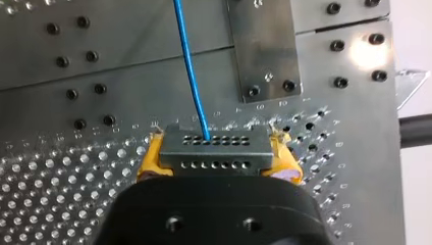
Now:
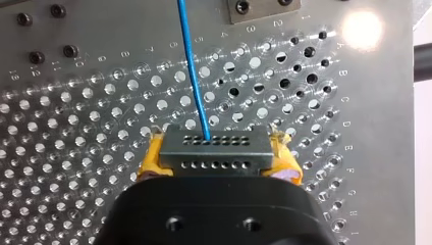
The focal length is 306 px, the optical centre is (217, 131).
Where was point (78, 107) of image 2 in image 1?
[113, 165]
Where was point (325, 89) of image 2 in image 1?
[324, 156]
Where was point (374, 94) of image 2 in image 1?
[366, 162]
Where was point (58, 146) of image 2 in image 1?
[93, 196]
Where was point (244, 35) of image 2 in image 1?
[254, 111]
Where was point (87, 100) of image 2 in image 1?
[120, 159]
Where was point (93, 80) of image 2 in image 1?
[127, 143]
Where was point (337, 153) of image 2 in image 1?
[334, 210]
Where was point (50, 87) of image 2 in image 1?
[89, 147]
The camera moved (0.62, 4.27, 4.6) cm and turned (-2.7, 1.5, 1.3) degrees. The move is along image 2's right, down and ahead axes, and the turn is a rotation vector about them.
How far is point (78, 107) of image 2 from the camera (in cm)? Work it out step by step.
Match in image 1: (113, 165)
Lens distortion: small
Without the rotation = (113, 165) rotated by (2.7, -1.5, -1.3) degrees = (105, 153)
Shift in y = 153 − 107 = 46 px
Pixels from centre = 153 − 131 = 22 px
Depth = (focal length × move down − pixels from centre × move ahead) / shift = (306 × 4.27 − 22 × 4.6) / 46 = (1306.62 − 101.2) / 46 = 1205.42 / 46 = 26.2 cm
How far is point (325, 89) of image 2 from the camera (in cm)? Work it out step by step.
Match in image 1: (324, 156)
Lens distortion: small
Without the rotation = (324, 156) rotated by (2.7, -1.5, -1.3) degrees = (315, 139)
Shift in y = 139 − 89 = 50 px
Pixels from centre = 139 − 131 = 8 px
Depth = (focal length × move down − pixels from centre × move ahead) / shift = (306 × 4.27 − 8 × 4.6) / 50 = (1306.62 − 36.8) / 50 = 1269.82 / 50 = 25.4 cm
